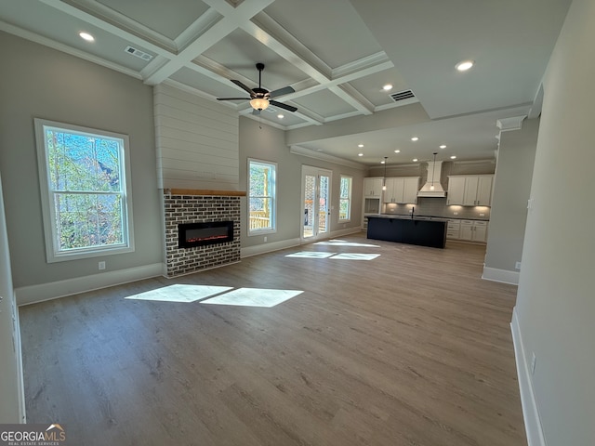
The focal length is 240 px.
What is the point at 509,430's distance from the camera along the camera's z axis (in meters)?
1.56

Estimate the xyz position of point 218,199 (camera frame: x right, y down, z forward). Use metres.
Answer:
(-1.61, -0.48, 4.93)

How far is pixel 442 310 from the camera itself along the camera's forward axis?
3.20 metres

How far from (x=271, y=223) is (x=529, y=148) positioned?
17.5 ft

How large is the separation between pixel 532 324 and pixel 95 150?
5.43m

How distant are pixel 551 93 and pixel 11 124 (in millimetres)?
5741

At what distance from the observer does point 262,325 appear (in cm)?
274

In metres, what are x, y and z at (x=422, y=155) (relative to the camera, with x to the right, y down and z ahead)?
(4.05, -2.19, 7.86)

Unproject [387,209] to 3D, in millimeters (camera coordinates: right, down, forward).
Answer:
(3783, -568, 10227)

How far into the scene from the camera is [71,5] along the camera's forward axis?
93.1 inches

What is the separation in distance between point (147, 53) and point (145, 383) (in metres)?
3.91

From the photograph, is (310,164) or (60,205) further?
(310,164)

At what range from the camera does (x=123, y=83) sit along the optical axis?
12.3 ft

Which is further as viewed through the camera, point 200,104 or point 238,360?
point 200,104

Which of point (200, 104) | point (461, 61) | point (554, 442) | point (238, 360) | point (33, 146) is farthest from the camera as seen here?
point (200, 104)

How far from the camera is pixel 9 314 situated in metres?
1.62

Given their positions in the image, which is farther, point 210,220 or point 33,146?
point 210,220

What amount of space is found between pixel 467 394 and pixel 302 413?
1264 mm

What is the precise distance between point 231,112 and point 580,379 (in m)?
5.58

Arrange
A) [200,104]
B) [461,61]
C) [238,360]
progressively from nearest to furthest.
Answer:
1. [238,360]
2. [461,61]
3. [200,104]

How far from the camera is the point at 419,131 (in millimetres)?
4973

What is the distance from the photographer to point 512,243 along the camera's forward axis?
4312 millimetres

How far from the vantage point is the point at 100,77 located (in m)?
3.51
